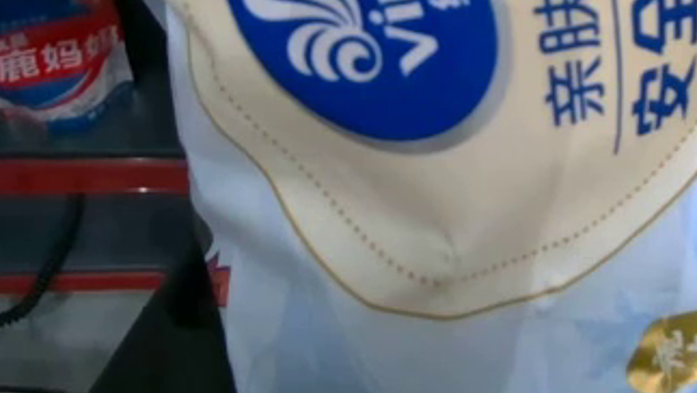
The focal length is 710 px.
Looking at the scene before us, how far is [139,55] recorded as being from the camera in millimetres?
716

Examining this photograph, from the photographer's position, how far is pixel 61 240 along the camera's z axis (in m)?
1.08

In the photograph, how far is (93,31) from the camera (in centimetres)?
63.4

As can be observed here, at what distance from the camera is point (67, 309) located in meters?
1.11

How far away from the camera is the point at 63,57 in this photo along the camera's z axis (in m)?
0.64

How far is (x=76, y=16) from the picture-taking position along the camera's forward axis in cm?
61.1

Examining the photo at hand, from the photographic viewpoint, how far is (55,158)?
720 millimetres

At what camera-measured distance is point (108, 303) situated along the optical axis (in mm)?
1120
